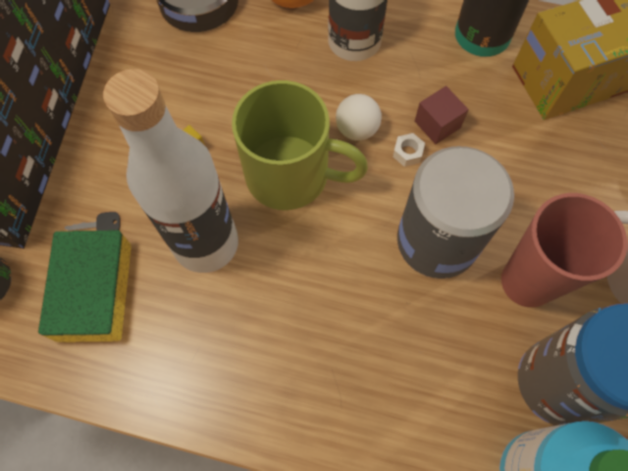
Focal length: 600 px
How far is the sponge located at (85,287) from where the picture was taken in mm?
494
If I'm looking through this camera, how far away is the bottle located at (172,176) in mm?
383
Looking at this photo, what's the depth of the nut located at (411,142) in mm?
571
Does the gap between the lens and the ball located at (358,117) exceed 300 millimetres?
yes
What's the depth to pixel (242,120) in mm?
509
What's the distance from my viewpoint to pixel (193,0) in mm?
601
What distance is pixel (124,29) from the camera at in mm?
631
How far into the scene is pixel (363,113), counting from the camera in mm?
544
